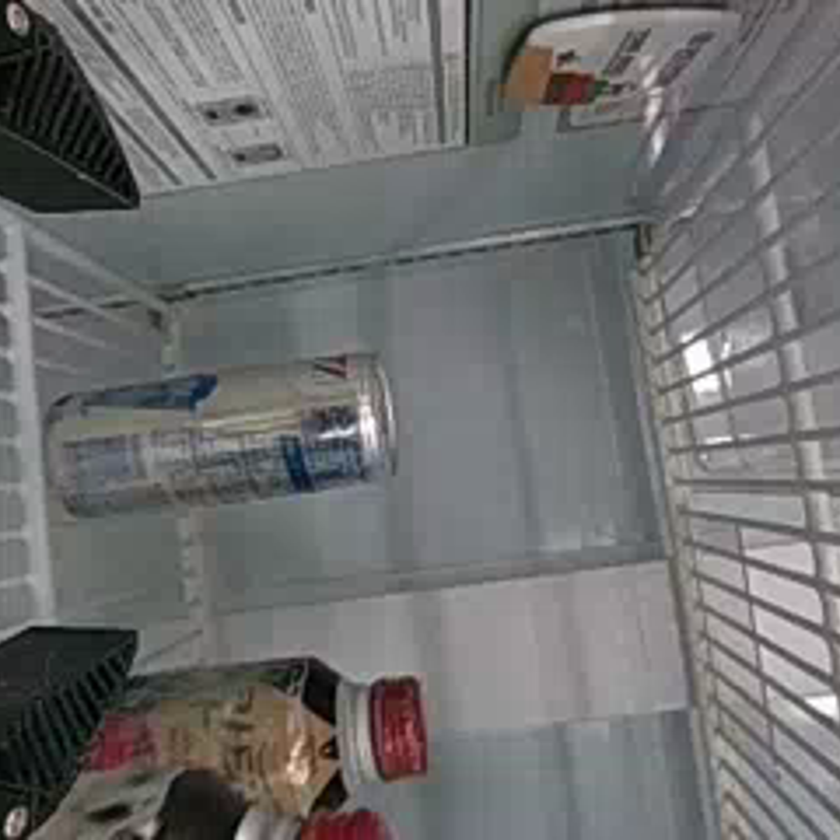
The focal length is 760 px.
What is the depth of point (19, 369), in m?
0.286
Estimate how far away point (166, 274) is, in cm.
41.0
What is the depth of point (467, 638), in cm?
43.1
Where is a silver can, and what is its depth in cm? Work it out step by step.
Pixel: (236, 435)
Endpoints: (47, 461), (390, 414)
Span in the image = sqrt((390 - 47)^2 + (461 - 414)^2) = 346 px
Actual span ≈ 13.2 cm
Depth = focal length * actual span / span in the image = 760 * 13.2 / 346 = 29.0 cm
